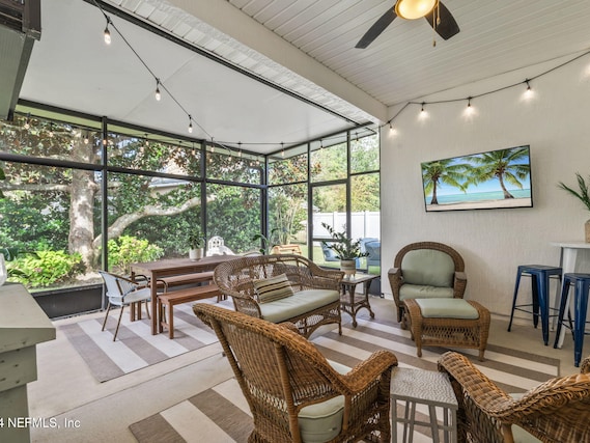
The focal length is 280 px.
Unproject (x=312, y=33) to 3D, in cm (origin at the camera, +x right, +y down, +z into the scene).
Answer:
(18, -190, 289)

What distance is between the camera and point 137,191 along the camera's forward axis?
15.6 feet

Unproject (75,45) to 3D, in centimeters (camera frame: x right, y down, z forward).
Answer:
(-209, -168, 273)

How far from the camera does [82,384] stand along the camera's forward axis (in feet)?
7.49

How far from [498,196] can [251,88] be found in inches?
137

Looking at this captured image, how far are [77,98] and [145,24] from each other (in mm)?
1995

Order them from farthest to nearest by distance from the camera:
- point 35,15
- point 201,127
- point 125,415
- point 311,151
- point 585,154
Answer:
1. point 311,151
2. point 201,127
3. point 585,154
4. point 125,415
5. point 35,15

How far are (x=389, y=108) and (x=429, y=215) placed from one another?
1.88m

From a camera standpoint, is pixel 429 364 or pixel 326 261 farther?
pixel 326 261

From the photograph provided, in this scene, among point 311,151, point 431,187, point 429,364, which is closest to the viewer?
point 429,364

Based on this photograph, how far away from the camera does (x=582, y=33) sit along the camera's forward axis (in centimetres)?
287

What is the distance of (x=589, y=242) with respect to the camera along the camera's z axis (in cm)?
290

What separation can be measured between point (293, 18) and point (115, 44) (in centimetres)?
172

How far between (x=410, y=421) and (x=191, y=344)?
2448 millimetres

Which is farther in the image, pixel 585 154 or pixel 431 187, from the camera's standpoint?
pixel 431 187

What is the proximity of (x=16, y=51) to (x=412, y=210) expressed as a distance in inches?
177

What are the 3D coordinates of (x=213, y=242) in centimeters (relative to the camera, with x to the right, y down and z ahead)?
(-162, 41, 565)

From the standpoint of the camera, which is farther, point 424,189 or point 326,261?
point 326,261

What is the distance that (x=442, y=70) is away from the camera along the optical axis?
141 inches

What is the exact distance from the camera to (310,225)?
5907 mm

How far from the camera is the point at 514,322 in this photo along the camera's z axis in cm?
354

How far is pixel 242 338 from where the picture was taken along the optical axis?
115cm

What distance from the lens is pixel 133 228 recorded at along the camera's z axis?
4675 mm
